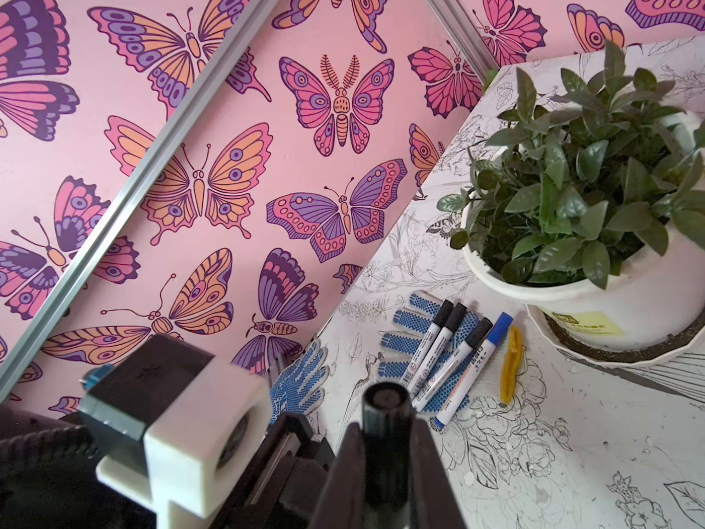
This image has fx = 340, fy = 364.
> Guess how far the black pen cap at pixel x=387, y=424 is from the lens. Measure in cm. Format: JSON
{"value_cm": 8.4}
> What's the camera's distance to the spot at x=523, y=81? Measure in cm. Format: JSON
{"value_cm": 18.3}
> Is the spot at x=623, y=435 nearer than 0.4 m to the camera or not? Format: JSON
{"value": true}
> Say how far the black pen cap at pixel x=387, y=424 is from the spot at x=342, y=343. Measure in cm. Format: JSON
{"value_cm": 54.1}
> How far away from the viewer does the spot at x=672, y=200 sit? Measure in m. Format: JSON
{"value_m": 0.146}
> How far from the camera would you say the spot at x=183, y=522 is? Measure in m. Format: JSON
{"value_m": 0.126}
